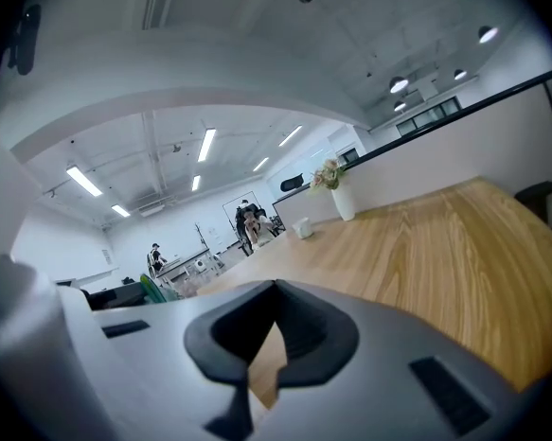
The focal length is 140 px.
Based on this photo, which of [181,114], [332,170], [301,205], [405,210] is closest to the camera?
[405,210]

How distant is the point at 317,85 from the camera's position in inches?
81.92

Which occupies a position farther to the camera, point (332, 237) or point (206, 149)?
point (206, 149)

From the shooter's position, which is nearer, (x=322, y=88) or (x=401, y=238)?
(x=401, y=238)

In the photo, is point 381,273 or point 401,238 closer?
point 381,273

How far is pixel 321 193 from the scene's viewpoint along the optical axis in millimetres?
813

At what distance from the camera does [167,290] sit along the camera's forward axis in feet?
0.658

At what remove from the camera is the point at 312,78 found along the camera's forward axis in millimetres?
2022

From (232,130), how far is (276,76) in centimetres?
238.4

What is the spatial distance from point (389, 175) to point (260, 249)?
0.847m

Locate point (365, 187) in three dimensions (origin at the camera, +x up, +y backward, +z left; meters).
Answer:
(0.154, -0.620, -0.436)

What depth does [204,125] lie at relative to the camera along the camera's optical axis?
2.742 meters

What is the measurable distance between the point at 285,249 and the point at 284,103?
1.922 metres

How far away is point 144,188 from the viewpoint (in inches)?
140.11

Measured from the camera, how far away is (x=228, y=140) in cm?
368.5

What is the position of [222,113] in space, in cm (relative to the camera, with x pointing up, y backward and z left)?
(245.2, -264.4, 122.8)

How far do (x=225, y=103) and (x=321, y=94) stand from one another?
6.944 ft

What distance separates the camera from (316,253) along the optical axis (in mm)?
538

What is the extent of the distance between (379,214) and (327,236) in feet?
0.827

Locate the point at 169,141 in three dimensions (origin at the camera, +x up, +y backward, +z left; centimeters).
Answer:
(182.8, -259.9, 254.7)

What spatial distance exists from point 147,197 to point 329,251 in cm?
601.2

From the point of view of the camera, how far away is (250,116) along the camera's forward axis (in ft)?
10.420

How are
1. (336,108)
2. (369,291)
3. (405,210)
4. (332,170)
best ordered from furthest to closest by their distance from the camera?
(336,108) → (332,170) → (405,210) → (369,291)
